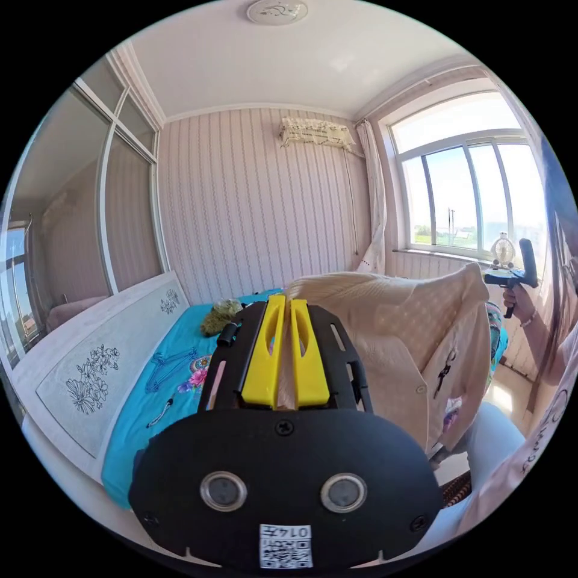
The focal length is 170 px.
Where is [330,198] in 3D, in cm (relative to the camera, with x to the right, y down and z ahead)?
(51.5, -124.5, 193.4)

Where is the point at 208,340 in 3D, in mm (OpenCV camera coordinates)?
(-598, 326, 1126)

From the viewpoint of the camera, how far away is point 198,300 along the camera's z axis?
1.861 m

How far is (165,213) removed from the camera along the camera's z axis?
1.466m

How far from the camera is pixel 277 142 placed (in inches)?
60.81

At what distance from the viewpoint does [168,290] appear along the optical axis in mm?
1421

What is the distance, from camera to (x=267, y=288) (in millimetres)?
2061

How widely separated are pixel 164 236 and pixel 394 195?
2.875 meters

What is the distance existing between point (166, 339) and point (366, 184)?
9.791 feet

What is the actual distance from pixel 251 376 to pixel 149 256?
222.9 centimetres

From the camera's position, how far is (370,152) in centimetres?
168.5

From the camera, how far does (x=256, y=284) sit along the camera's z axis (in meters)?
2.010

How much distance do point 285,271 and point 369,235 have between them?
4.443ft

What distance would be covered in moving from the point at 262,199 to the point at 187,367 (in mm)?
1781

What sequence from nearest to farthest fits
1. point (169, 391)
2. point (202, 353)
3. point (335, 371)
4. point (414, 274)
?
point (335, 371) → point (169, 391) → point (202, 353) → point (414, 274)

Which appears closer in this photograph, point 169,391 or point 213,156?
point 169,391

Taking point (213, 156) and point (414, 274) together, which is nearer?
point (213, 156)

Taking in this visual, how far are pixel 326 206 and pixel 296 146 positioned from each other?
34.66 inches

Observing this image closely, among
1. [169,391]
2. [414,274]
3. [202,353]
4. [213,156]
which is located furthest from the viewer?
[414,274]

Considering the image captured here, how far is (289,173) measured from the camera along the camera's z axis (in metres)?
1.710

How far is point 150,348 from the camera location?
90.2 cm

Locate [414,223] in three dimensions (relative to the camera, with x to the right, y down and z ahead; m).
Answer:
(1.659, -0.971, 1.791)
